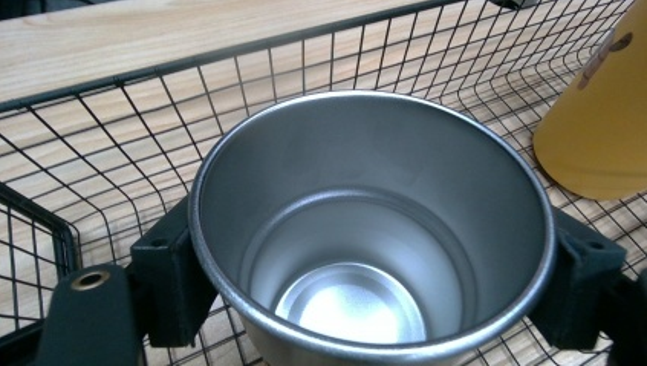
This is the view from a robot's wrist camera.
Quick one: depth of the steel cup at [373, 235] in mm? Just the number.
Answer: 128
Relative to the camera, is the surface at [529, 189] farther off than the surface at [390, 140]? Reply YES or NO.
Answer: NO
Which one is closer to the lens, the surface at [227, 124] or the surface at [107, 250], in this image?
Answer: surface at [107, 250]
